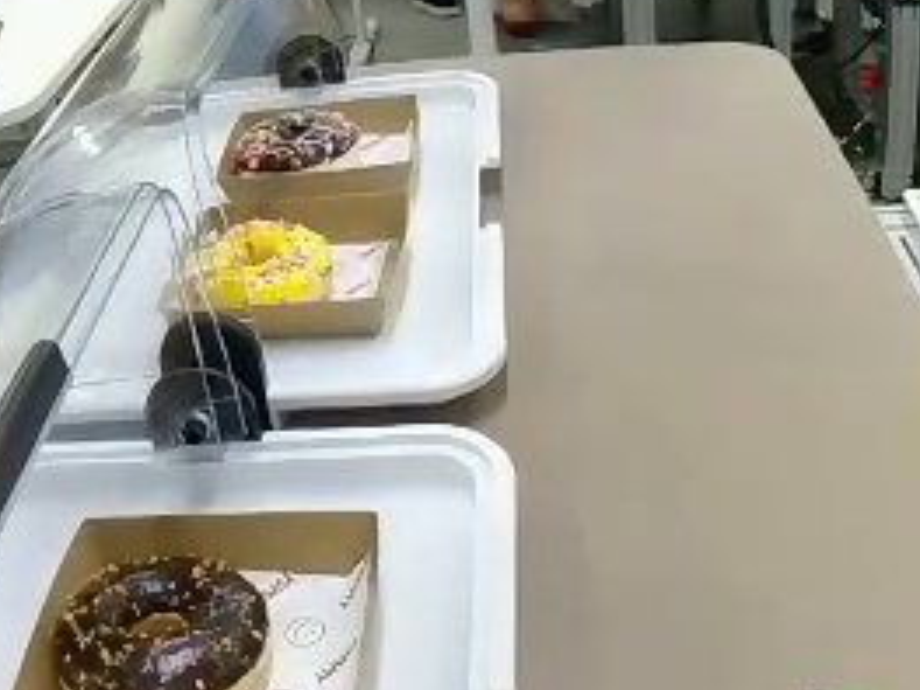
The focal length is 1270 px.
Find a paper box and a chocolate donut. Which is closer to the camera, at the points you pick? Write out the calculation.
Paper box: at (313, 562), depth ≈ 57.2 cm
Chocolate donut: at (166, 639), depth ≈ 52.0 cm
Compare the depths: 52.0 < 57.2
Closer to the camera: chocolate donut
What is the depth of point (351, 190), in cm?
86.6
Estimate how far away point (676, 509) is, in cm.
59.0
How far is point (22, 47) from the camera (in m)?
1.382
